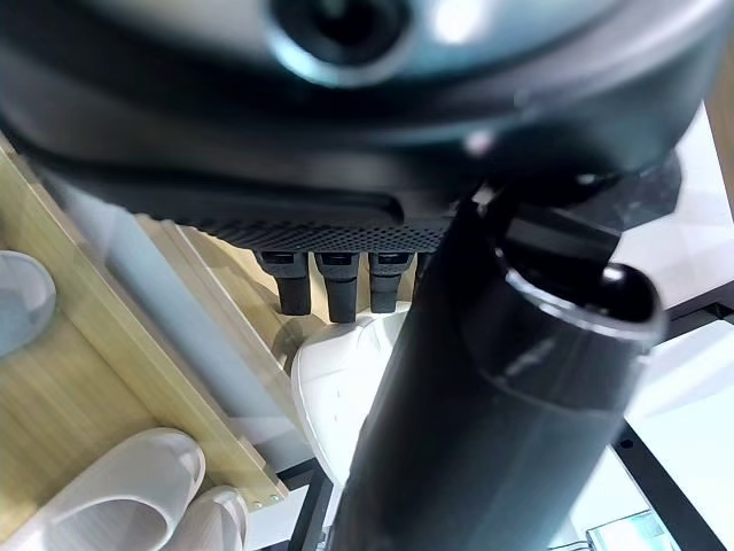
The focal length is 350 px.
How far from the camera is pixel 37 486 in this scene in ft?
1.023

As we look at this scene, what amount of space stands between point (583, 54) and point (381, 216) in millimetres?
37

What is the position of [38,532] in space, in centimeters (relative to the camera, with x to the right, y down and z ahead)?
(-29.2, 20.6, 28.8)

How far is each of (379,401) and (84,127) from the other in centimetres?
6.6

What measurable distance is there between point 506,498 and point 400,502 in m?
0.019

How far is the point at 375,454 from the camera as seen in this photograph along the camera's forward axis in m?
0.070

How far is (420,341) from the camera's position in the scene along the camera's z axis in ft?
0.198

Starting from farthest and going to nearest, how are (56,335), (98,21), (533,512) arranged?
(56,335)
(533,512)
(98,21)

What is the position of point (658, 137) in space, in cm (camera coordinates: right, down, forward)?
(4.1, -2.2, 5.2)

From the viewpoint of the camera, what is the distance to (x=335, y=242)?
9.0 centimetres

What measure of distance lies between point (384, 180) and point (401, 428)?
44 millimetres

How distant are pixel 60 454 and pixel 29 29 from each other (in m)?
0.440

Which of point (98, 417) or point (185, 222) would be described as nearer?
point (185, 222)

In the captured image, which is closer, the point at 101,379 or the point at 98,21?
the point at 98,21

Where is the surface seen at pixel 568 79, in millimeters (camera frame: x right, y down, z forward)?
(23, -26, 43)

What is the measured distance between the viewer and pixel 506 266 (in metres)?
0.051

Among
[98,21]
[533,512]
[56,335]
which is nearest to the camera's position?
[98,21]

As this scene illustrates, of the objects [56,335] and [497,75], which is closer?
[497,75]

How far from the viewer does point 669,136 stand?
53mm

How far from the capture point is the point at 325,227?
78 mm

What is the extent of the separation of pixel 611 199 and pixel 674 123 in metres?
0.013

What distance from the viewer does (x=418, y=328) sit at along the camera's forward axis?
0.061 meters

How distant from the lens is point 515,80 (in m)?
0.044
